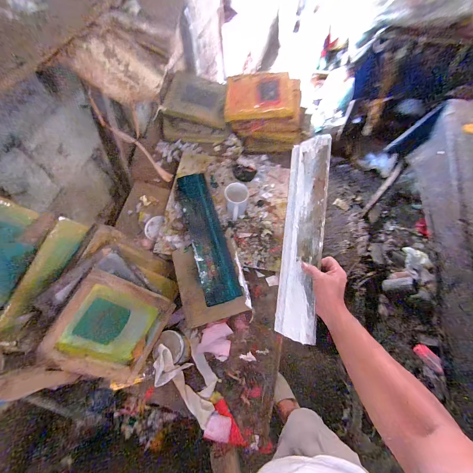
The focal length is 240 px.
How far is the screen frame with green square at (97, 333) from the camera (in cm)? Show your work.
Edges: (131, 282), (80, 374)
Actual size ≈ 29.5 cm
Size in the image = sqrt((131 - 80)^2 + (374 - 282)^2) = 105 px
Depth = focal length * actual size / size in the image = 240 * 29.5 / 105 = 67.4 cm
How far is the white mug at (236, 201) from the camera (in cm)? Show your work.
Edges: (233, 182), (240, 216)
Actual size ≈ 12.4 cm
Size in the image = sqrt((240 - 233)^2 + (216 - 182)^2) = 35 px
Depth = focal length * actual size / size in the image = 240 * 12.4 / 35 = 85.0 cm
